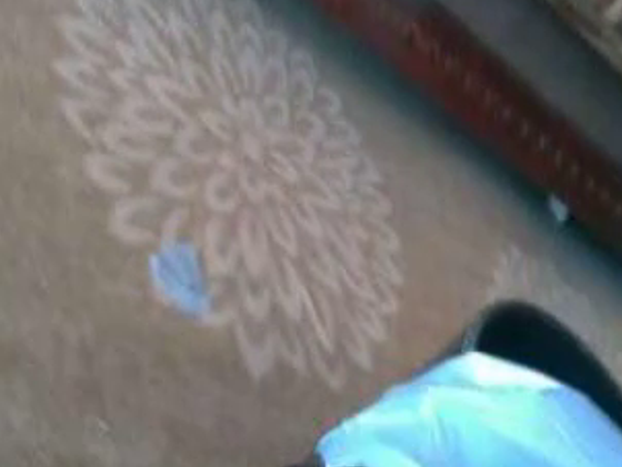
camera to the surface at (254,420) distance pls
1) 57.2 cm
2) 28.2 cm
3) 13.9 cm
1)
depth from camera for the surface at (532,118)
1) 425.5 cm
2) 97.5 cm
3) 46.7 cm
4) 203.7 cm
2)
Out of the surface at (458,274) and the surface at (145,282), which one is the farther away?
1) the surface at (145,282)
2) the surface at (458,274)
2)
What is the distance between the camera and the surface at (577,241)?
1) 277.9 cm
2) 126.5 cm
3) 610.6 cm
4) 57.6 cm
2)
